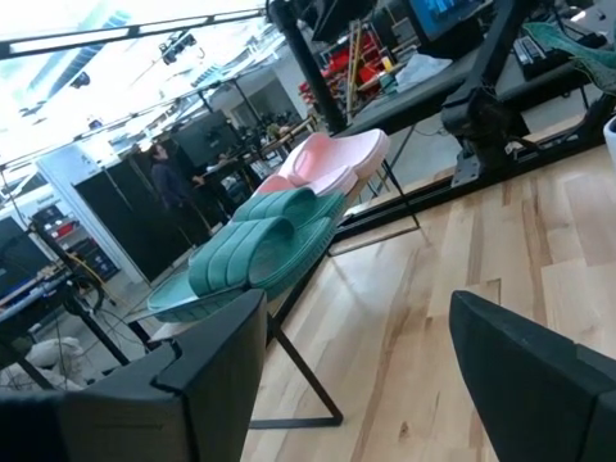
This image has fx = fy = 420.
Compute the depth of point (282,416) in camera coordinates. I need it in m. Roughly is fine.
Roughly 0.48m from the viewpoint.
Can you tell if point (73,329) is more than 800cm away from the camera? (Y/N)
N.
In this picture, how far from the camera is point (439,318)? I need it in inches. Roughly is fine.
It's 19in away.
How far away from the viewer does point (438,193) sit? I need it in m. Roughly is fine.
Maybe 0.76m.
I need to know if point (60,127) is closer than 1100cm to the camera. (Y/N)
Y.
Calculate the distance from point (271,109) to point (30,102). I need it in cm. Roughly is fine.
Estimated: 251cm.
